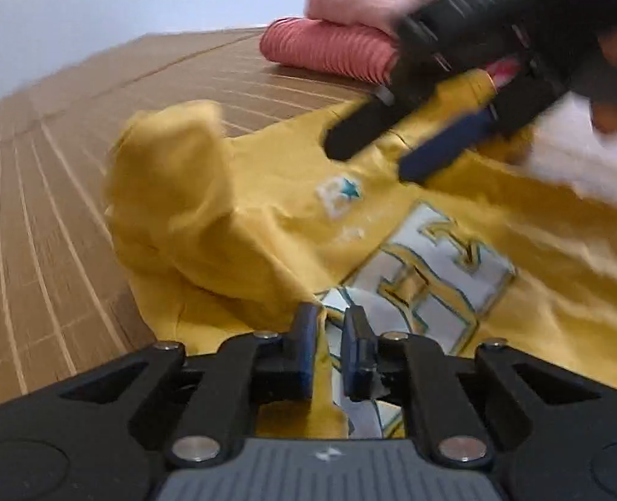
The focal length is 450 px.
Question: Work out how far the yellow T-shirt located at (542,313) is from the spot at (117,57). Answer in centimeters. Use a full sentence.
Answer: The direct distance between the yellow T-shirt located at (542,313) and the spot at (117,57) works out to 122.6 centimetres.

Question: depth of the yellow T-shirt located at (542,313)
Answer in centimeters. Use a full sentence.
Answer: The yellow T-shirt located at (542,313) has a depth from the camera of 14.7 centimetres.

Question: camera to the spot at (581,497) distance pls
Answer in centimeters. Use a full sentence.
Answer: Seen from the camera, the spot at (581,497) lies at a depth of 4.8 centimetres.

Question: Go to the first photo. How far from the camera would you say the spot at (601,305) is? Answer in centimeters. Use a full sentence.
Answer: The distance from the camera to the spot at (601,305) is 14.6 centimetres.

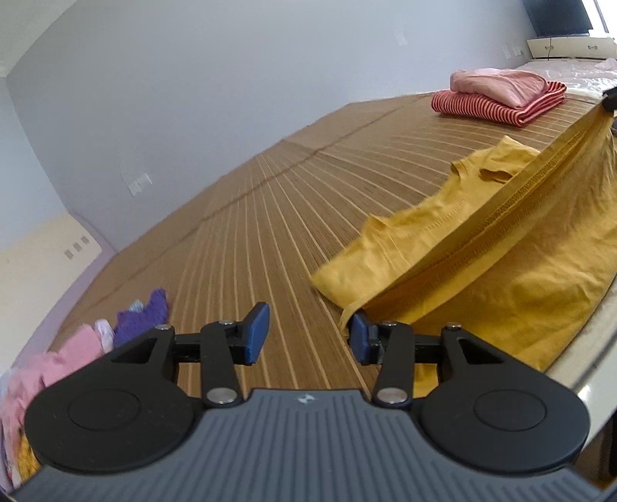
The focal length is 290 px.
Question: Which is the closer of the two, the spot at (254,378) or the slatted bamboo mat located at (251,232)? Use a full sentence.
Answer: Depth-wise, of the spot at (254,378) and the slatted bamboo mat located at (251,232), the nearer is the spot at (254,378).

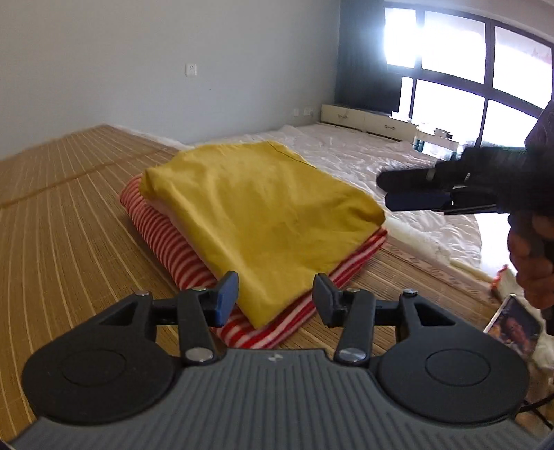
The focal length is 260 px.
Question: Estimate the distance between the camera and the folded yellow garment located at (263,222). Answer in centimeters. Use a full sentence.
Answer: As far as I can tell, the folded yellow garment located at (263,222) is 22.4 centimetres from the camera.

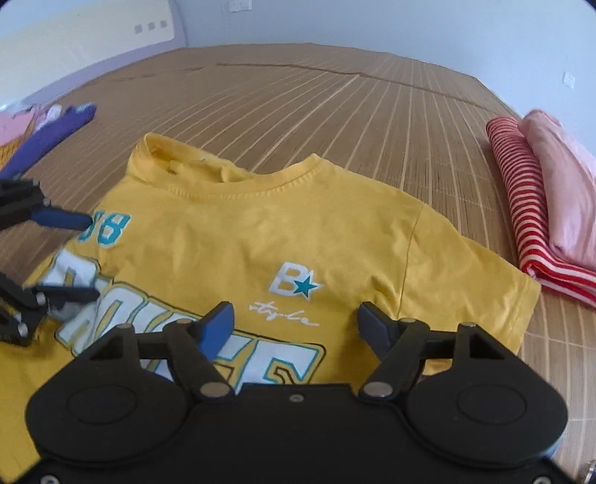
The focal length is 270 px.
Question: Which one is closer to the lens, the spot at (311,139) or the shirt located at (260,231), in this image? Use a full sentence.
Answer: Comparing how far the spot at (311,139) and the shirt located at (260,231) are from the camera, the nearer is the shirt located at (260,231).

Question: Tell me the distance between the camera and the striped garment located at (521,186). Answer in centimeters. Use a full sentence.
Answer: The picture puts the striped garment located at (521,186) at a depth of 18.4 centimetres.

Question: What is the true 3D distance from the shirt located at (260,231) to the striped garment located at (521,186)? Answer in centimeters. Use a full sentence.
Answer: Taking depth into account, the shirt located at (260,231) and the striped garment located at (521,186) are 23.2 centimetres apart.

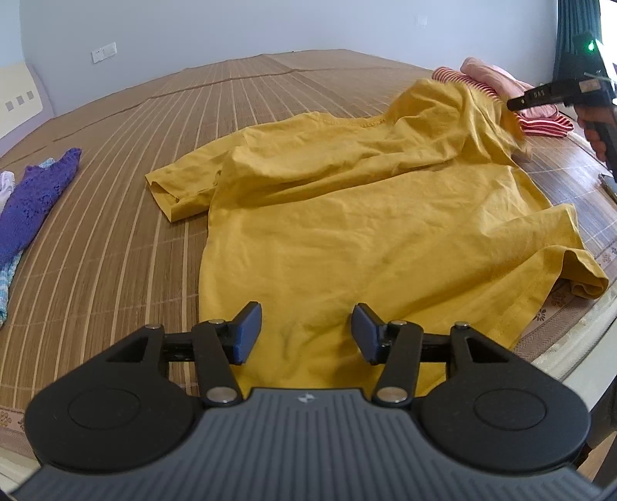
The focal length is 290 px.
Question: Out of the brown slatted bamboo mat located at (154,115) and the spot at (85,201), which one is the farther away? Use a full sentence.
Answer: Between the brown slatted bamboo mat located at (154,115) and the spot at (85,201), the more distant from the lens is the brown slatted bamboo mat located at (154,115).

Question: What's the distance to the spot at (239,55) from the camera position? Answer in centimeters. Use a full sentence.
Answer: From where the picture was taken, the spot at (239,55) is about 138.1 centimetres away.

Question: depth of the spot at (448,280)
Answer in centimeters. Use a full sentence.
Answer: The camera is separated from the spot at (448,280) by 17.0 centimetres.

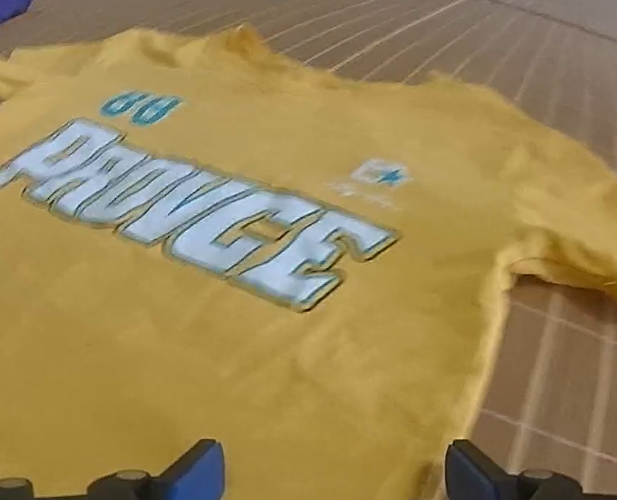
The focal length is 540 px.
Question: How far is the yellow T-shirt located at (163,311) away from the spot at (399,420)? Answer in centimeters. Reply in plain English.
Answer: Straight-line distance, the yellow T-shirt located at (163,311) to the spot at (399,420): 9.5 centimetres.

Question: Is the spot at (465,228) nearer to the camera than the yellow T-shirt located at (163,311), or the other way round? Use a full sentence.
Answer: Of the two, the yellow T-shirt located at (163,311) and the spot at (465,228), the one nearest the camera is the yellow T-shirt located at (163,311).

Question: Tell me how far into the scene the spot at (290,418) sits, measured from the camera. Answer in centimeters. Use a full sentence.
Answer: The z-distance from the camera to the spot at (290,418) is 16.5 centimetres.

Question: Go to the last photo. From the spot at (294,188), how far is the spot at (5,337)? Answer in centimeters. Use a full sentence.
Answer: distance from the spot at (294,188) to the spot at (5,337) is roughly 14.7 centimetres

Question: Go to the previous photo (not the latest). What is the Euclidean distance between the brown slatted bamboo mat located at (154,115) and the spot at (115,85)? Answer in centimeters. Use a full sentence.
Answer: Measured in 3D, the distance from the brown slatted bamboo mat located at (154,115) to the spot at (115,85) is 130.9 centimetres.

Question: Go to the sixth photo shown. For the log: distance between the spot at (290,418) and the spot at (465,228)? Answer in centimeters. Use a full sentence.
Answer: The distance of the spot at (290,418) from the spot at (465,228) is about 12.1 centimetres.

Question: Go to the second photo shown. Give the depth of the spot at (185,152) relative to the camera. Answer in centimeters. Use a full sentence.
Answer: Along the camera's viewing axis, the spot at (185,152) is 159.1 centimetres out.

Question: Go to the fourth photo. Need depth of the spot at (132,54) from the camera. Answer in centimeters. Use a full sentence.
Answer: Seen from the camera, the spot at (132,54) lies at a depth of 118.5 centimetres.

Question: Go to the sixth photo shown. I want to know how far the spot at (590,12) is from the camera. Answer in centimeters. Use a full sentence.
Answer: The camera sees the spot at (590,12) at a depth of 88.4 centimetres.

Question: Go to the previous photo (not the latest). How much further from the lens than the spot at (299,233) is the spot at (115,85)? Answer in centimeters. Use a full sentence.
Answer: Compared with the spot at (299,233), the spot at (115,85) is farther from the lens by 103.5 centimetres.

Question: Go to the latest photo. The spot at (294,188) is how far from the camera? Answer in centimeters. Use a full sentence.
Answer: The camera depth at the spot at (294,188) is 26.1 centimetres.

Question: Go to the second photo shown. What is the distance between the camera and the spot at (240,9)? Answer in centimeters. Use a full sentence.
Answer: In camera coordinates, the spot at (240,9) has a depth of 128.7 centimetres.

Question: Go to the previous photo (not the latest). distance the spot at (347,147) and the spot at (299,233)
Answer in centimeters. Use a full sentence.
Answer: The Euclidean distance from the spot at (347,147) to the spot at (299,233) measures 13.2 centimetres.

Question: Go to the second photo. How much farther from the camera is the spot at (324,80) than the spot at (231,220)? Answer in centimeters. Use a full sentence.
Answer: Along the optical axis, the spot at (324,80) is offset behind the spot at (231,220) by 84.1 centimetres.

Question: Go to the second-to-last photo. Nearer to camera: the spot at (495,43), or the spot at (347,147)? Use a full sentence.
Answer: In the depth comparison of the spot at (495,43) and the spot at (347,147), the closer one is the spot at (347,147).

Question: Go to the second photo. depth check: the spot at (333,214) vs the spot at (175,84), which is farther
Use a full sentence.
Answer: Comparing how far the spot at (333,214) and the spot at (175,84) are from the camera, the farther is the spot at (175,84).

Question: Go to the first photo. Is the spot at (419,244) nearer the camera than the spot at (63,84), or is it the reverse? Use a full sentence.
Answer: Of the two, the spot at (419,244) and the spot at (63,84), the one nearest the camera is the spot at (419,244).

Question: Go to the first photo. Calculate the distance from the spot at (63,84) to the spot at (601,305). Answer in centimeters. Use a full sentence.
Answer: Taking depth into account, the spot at (63,84) and the spot at (601,305) are 114.4 centimetres apart.

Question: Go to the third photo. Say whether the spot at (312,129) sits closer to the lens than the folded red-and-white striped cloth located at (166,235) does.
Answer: no

